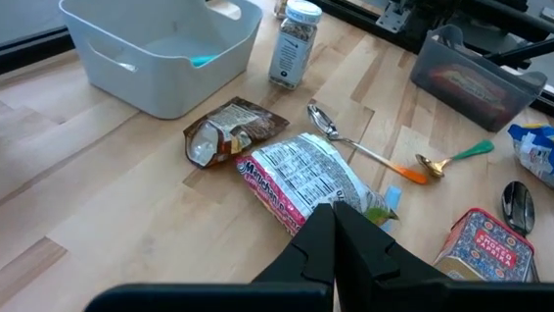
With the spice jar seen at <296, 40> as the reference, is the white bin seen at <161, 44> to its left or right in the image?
left

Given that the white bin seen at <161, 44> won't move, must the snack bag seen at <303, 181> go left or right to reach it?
left

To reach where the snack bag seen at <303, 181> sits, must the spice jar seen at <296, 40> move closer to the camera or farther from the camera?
closer

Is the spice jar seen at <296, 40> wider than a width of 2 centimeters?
yes

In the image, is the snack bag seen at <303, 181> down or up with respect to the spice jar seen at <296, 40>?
down

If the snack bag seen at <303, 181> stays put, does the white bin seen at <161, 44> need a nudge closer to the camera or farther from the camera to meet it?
closer

